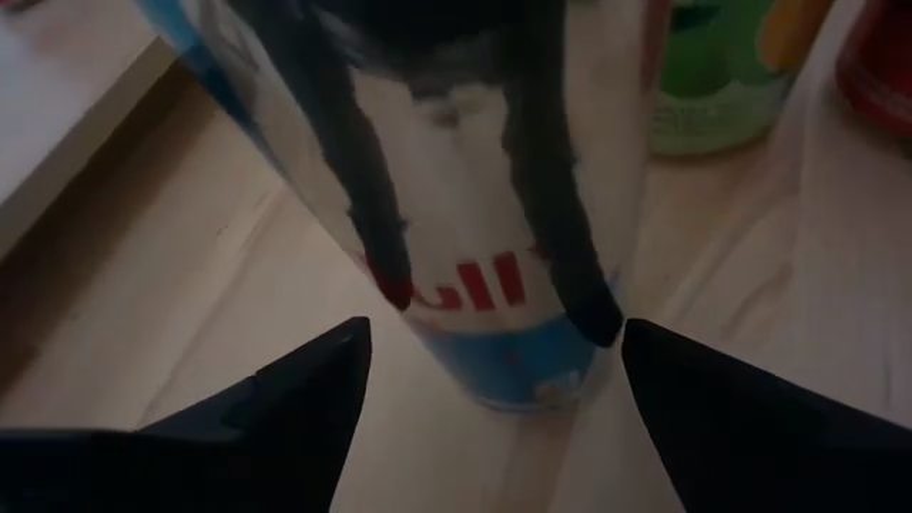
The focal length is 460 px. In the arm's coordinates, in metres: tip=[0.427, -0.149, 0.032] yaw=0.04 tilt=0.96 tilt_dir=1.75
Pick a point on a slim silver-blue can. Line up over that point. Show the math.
Slim silver-blue can: at (470, 244)
Spot straight below the gripper: (502, 341)
Error right in the picture ≈ 0.002 m
Error up in the picture ≈ -0.007 m, after correcting for the viewing angle (in raw pixels, the point is above the landing spot)
Picture right, in the arm's axes = (cos(yaw), sin(yaw)) = (cos(0.04), sin(0.04)) = (0.999, 0.040)
Picture up, in the arm's axes = (-sin(yaw), cos(yaw)) = (-0.040, 0.999)
Move = error right × picture right + error up × picture up = 0.002 × (0.999, 0.040) + (-0.007) × (-0.040, 0.999) = (0.002, -0.007) m
Goal = tip + move = (0.427, -0.149) + (0.002, -0.007) = (0.429, -0.156) m
Distance to move = √(0.002² + (-0.007)²) = 0.007 m
Lined up already (within 0.02 m)? 0.007 < 0.02, so yes
